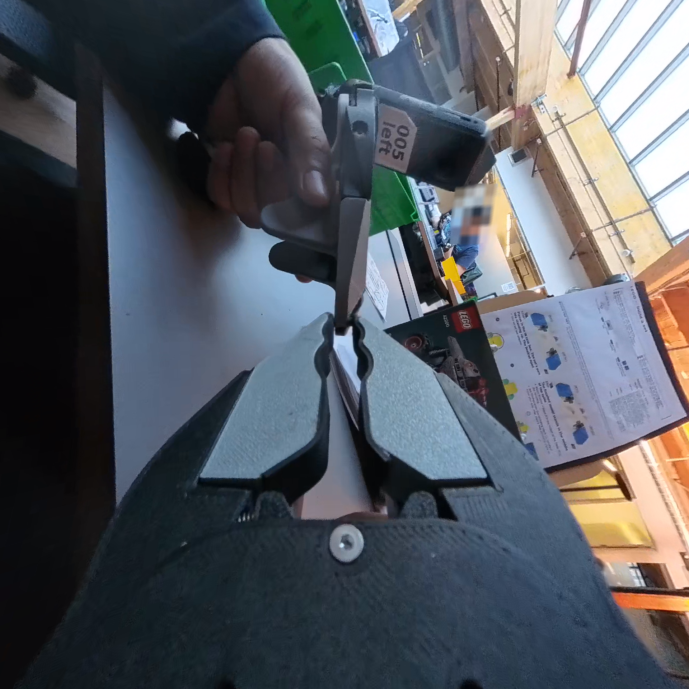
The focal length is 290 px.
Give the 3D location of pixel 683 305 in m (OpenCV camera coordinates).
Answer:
(4.770, -0.547, 4.064)

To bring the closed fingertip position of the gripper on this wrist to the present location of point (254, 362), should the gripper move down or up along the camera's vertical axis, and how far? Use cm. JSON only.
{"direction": "down", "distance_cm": 2.7}

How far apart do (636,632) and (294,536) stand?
6728 millimetres

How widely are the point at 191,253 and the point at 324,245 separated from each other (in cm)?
9.1

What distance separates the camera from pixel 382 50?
247.8 cm

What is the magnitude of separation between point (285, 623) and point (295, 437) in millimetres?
36

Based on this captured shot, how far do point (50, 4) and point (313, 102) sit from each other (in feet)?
0.466

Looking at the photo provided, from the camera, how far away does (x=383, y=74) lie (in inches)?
56.20

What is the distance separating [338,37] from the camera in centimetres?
38.3

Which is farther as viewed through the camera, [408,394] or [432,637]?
[408,394]

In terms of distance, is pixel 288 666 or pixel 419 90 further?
pixel 419 90

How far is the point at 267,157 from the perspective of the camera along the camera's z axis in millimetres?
169

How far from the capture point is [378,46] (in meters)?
2.395

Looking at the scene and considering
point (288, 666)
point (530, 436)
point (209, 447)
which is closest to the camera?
point (288, 666)

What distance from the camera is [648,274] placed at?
3802 mm

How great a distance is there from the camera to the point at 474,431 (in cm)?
7.6

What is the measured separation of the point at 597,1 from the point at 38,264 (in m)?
8.319

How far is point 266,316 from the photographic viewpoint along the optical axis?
227 mm

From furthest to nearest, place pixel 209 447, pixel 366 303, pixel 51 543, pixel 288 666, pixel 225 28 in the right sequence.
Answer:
1. pixel 366 303
2. pixel 225 28
3. pixel 51 543
4. pixel 209 447
5. pixel 288 666

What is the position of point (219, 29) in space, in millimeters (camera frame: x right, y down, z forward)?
(-68, -171, 157)

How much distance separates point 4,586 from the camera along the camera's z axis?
0.087m

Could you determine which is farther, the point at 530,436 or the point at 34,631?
the point at 530,436

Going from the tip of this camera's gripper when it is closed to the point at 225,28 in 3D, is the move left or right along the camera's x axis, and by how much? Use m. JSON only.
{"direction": "left", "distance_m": 0.064}

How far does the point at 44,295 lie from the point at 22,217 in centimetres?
3.4

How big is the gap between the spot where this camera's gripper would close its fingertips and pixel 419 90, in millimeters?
1761

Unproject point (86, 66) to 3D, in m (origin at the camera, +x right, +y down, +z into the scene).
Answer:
(-0.144, -0.156, 0.162)

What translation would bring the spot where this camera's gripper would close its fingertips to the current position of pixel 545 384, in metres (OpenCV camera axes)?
(0.356, 0.086, 0.360)
